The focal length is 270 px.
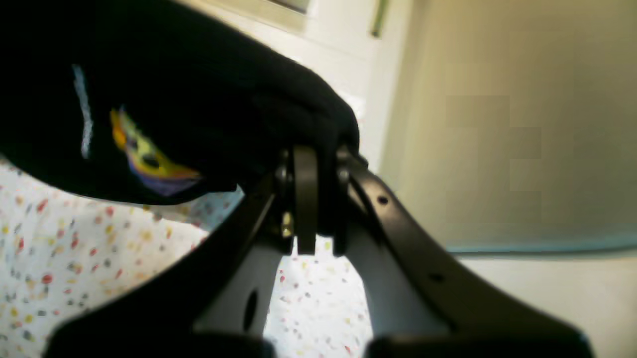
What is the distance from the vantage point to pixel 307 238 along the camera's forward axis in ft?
0.322

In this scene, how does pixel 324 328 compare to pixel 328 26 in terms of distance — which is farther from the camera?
pixel 328 26

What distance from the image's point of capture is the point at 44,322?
0.358 m

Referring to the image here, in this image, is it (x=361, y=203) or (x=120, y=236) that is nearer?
(x=361, y=203)

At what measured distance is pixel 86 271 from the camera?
0.387m

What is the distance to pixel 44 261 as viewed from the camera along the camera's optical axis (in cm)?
37.4

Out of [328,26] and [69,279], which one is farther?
[328,26]

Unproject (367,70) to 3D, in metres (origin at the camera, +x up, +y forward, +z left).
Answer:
(0.255, 0.638, -0.113)

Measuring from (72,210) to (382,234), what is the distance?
1.658ft

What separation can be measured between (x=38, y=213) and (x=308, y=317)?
0.436 metres

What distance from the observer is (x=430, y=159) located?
471mm

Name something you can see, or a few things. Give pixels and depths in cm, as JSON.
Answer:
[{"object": "table", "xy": [74, 249], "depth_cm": 38.9}]

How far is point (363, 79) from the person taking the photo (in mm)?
628

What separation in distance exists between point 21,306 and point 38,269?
48 mm

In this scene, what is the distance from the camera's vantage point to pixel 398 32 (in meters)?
0.614

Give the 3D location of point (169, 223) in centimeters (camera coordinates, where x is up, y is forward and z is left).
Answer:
(-7.1, 43.5, 23.8)

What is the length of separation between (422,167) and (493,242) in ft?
0.575

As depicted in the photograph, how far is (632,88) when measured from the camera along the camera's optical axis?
0.788ft
